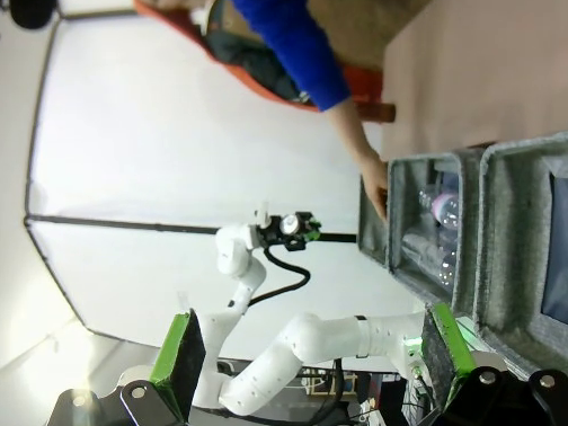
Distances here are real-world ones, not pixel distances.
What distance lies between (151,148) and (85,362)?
1.67m

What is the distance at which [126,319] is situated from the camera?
1.90 meters

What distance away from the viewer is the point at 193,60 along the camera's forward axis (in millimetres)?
1479

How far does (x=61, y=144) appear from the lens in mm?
1536

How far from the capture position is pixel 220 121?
151.6 centimetres

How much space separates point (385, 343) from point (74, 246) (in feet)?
4.29

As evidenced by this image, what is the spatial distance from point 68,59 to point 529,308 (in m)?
1.80

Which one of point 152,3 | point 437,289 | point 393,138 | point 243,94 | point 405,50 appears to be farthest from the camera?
point 243,94

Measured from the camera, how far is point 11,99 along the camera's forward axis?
1.80m

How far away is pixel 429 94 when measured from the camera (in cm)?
80.5

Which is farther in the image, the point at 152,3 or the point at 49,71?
the point at 49,71

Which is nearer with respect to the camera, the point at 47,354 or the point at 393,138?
the point at 393,138

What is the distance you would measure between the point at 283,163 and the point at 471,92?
974mm

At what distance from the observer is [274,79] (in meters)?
1.40

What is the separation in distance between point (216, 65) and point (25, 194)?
39.66 inches

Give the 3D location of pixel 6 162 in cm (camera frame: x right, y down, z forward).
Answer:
(-145.8, -24.9, 179.8)

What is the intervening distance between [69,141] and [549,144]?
1681 millimetres

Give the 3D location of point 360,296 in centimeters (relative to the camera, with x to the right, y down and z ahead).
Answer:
(31.3, 34.9, 165.8)

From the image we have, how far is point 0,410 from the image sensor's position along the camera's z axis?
1.53 m

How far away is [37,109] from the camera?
1.52m

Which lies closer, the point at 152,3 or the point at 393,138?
the point at 393,138

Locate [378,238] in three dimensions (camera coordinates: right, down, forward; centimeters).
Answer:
(23.5, 6.4, 101.0)

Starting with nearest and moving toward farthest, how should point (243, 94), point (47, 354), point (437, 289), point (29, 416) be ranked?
point (437, 289)
point (243, 94)
point (29, 416)
point (47, 354)
